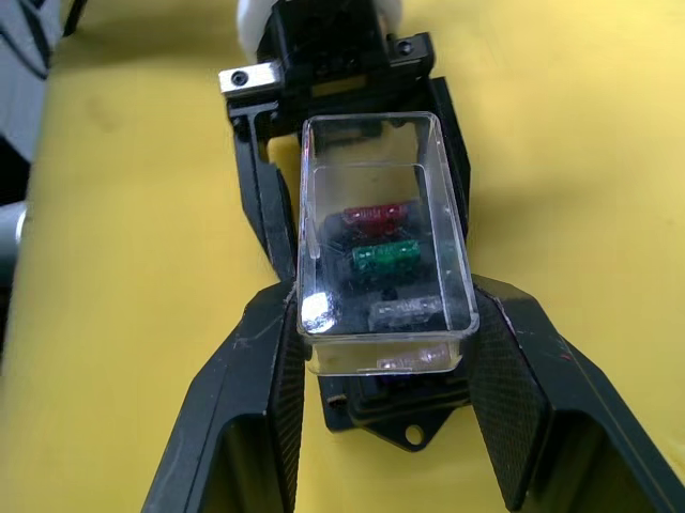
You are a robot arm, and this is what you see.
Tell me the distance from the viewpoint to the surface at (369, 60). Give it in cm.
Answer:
~13.4 cm
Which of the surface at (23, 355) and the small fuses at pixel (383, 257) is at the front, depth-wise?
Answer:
the small fuses at pixel (383, 257)
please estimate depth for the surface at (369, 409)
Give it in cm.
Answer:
~12.4 cm
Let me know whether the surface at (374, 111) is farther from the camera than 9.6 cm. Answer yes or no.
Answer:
yes
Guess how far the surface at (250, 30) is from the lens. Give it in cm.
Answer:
~15.1 cm
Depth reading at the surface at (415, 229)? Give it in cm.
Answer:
~10.5 cm
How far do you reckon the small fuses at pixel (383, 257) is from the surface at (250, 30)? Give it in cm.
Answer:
~10.7 cm
